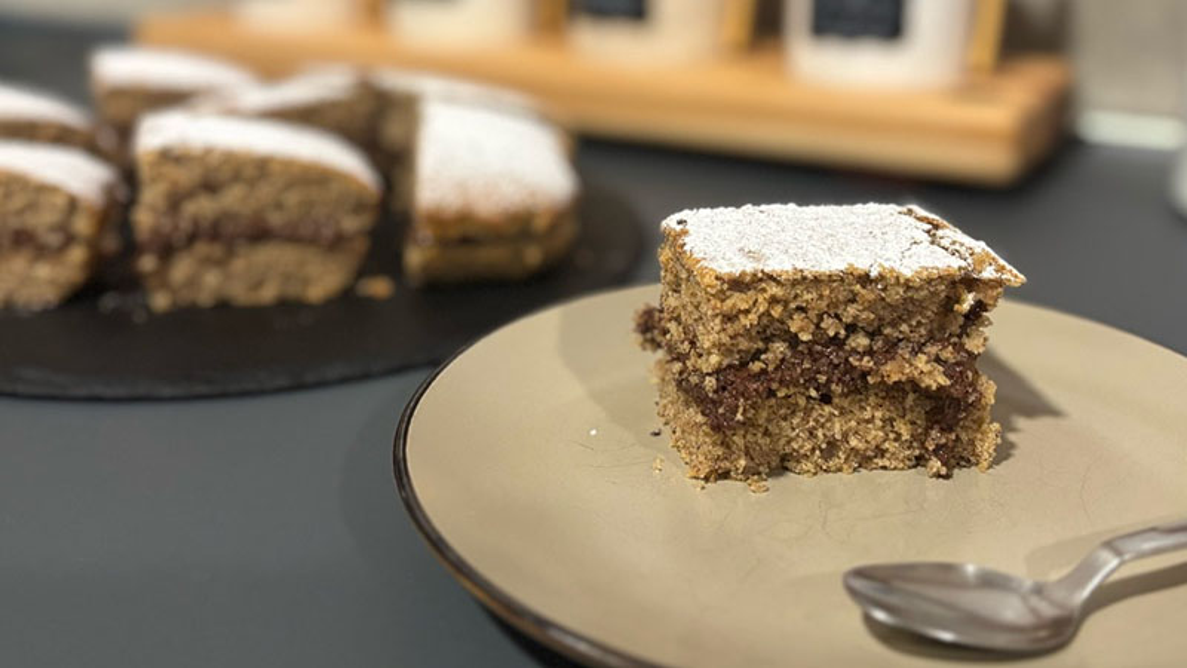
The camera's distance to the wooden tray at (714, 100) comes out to 70.3 cm.
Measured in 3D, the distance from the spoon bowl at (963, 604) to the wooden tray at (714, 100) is 38.3 cm.
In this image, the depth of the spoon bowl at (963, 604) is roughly 35.1 cm.
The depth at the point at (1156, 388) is 43.1 cm.
